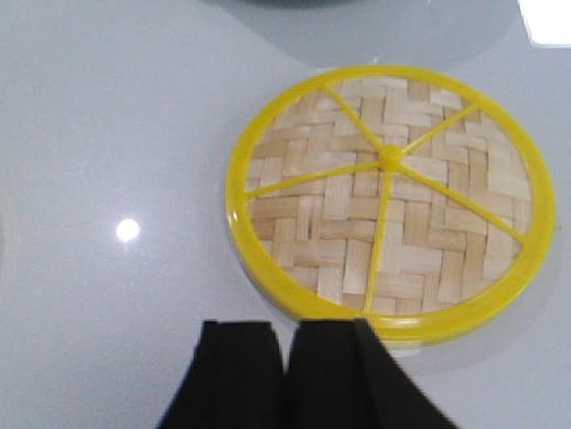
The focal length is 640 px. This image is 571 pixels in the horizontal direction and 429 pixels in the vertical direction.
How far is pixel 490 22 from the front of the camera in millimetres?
545

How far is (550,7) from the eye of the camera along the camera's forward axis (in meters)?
0.554

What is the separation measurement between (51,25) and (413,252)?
36.5cm

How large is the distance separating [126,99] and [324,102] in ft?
0.520

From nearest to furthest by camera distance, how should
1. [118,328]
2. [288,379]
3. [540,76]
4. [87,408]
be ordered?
[288,379] < [87,408] < [118,328] < [540,76]

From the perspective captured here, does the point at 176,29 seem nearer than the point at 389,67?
No

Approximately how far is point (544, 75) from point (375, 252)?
23.2cm

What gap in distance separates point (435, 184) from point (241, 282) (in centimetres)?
14.2

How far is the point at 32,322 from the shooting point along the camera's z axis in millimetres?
413

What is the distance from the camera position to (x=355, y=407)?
92 mm

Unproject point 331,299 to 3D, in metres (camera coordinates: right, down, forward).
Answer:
(0.028, 0.052, 0.396)

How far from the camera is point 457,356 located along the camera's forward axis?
401 millimetres

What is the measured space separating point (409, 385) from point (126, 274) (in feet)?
1.172

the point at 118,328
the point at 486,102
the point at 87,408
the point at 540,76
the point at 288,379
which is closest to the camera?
the point at 288,379

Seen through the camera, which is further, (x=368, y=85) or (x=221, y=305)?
(x=368, y=85)

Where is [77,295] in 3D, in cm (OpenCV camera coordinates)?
(-13.5, 5.3, 42.2)

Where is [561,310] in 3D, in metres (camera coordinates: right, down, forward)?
(0.175, 0.060, 0.416)

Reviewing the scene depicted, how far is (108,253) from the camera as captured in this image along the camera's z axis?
437mm

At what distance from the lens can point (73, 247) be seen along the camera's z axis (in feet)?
1.444

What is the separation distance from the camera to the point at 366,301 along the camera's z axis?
0.393 metres

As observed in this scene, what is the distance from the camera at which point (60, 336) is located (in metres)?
0.409

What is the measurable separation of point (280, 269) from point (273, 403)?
31.6 cm

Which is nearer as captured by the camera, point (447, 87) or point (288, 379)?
point (288, 379)
